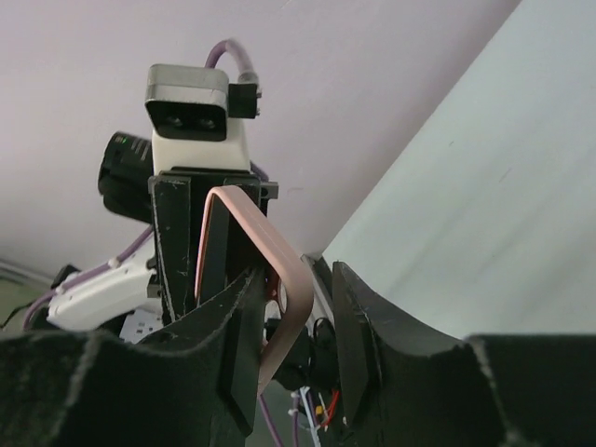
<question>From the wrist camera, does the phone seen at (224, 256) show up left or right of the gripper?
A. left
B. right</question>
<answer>A.</answer>
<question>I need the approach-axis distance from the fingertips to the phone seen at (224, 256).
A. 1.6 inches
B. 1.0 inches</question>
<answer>B.</answer>
